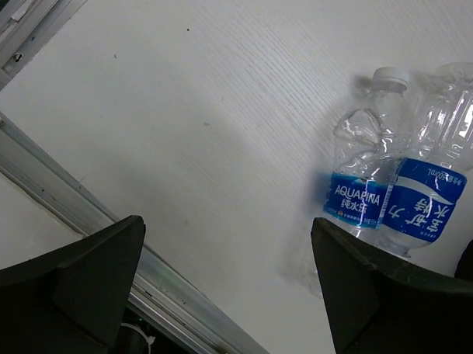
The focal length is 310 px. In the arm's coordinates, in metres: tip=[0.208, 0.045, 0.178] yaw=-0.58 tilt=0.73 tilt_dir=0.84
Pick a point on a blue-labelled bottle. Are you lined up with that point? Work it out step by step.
Blue-labelled bottle: at (373, 132)
Spot straight below the gripper: (212, 178)
Error right in the picture ≈ 0.169 m
Error up in the picture ≈ 0.047 m
Picture right, in the arm's axes = (cos(yaw), sin(yaw)) = (cos(-0.58), sin(-0.58)) = (0.836, -0.548)
Picture up, in the arm's axes = (-sin(yaw), cos(yaw)) = (0.548, 0.836)
Move = error right × picture right + error up × picture up = 0.169 × (0.836, -0.548) + 0.047 × (0.548, 0.836) = (0.167, -0.053) m
Goal = tip + move = (0.208, 0.045) + (0.167, -0.053) = (0.375, -0.008) m
Length of the move = √(0.167² + (-0.053)²) = 0.175 m
Lined up (within 0.02 m)? 0.175 ≥ 0.02, so no
